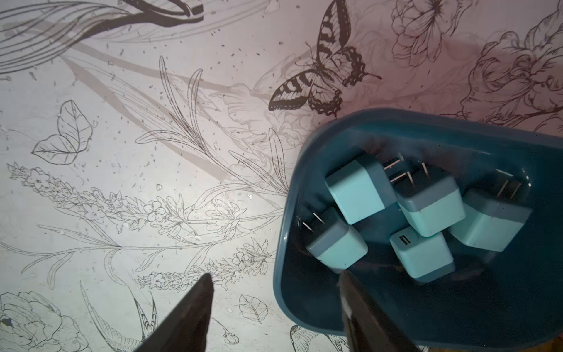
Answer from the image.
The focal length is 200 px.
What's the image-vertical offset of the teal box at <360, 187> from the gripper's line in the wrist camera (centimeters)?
Up by 0.7 centimetres.
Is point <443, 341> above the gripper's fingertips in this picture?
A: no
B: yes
A
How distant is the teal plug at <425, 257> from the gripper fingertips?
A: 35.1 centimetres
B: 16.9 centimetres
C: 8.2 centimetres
B
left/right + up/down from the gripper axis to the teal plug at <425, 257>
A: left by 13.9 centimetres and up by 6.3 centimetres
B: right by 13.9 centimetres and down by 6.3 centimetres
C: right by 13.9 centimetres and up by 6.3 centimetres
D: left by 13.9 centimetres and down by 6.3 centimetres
B
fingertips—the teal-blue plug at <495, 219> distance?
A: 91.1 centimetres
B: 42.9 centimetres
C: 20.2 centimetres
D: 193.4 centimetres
C
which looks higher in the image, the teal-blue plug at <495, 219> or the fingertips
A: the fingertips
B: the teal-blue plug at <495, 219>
B
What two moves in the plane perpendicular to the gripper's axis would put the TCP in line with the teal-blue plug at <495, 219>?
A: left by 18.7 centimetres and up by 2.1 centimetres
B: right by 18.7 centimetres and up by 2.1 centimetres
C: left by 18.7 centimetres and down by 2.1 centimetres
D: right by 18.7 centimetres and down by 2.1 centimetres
D
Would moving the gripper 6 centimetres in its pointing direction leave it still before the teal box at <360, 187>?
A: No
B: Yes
B
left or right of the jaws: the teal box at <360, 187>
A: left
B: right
B
